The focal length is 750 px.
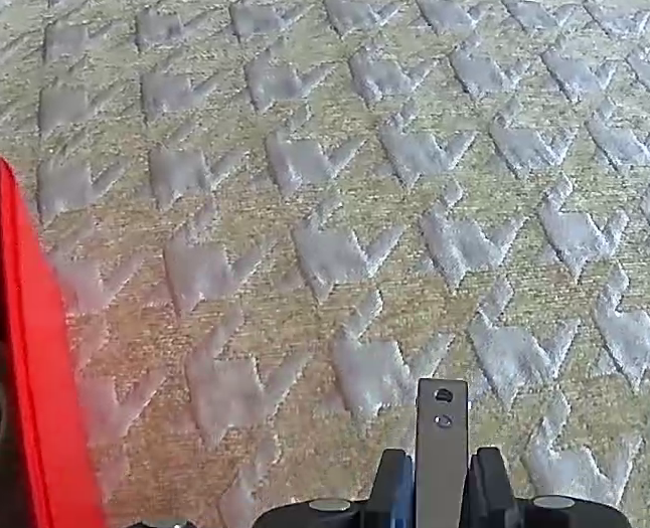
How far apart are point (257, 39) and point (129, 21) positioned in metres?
0.06

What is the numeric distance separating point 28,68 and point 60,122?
4.3 cm

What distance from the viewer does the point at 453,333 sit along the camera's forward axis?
23.2 cm

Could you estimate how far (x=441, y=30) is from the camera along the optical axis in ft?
1.07

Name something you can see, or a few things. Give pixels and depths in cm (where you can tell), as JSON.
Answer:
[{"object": "red tin box", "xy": [40, 343]}, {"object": "flat silver metal clipper", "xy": [440, 484]}, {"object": "quilted cloth", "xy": [448, 142], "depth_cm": 28.3}]

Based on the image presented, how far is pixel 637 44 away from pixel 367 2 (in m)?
0.13

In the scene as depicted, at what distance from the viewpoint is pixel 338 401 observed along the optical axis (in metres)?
0.22

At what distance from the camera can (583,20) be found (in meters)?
0.34

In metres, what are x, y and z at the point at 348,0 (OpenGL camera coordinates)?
(0.009, 0.123, -0.337)

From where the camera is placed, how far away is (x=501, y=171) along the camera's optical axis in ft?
0.90

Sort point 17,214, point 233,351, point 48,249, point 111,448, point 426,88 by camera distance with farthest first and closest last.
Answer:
point 426,88 > point 48,249 > point 233,351 > point 111,448 > point 17,214

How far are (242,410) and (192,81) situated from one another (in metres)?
0.15

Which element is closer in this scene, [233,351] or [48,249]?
[233,351]

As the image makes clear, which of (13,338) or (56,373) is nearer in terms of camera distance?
(13,338)

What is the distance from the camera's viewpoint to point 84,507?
16.9 centimetres

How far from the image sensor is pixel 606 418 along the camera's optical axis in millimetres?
214

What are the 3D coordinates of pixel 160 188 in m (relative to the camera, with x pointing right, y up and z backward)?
(-0.059, 0.027, -0.263)

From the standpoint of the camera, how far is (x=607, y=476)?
7.96 inches
